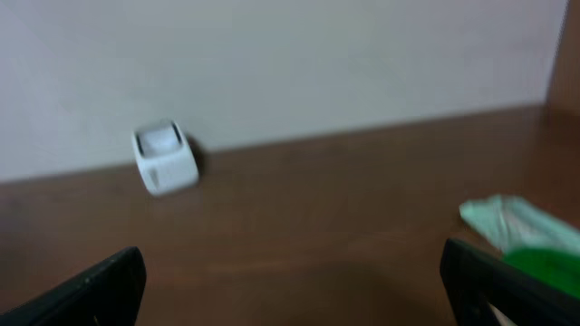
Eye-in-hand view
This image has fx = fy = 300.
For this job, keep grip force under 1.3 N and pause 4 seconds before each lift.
In terms of distance to the camera, which is greater: the spot at pixel <548, 265> or the mint packet at pixel <517, 225>? Tell me briefly.
Looks like the mint packet.
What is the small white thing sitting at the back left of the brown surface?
It looks like a small white cube-shaped object with a grey recess on its top, but it's too blurry to name for sure.
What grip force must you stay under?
The grip force must stay under 1.3 N.
what depth is the spot at <555, 49> at
Tell me briefly.
Estimated at 56.0 cm.
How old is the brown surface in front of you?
Can't tell from a photo.
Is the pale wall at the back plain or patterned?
Plain
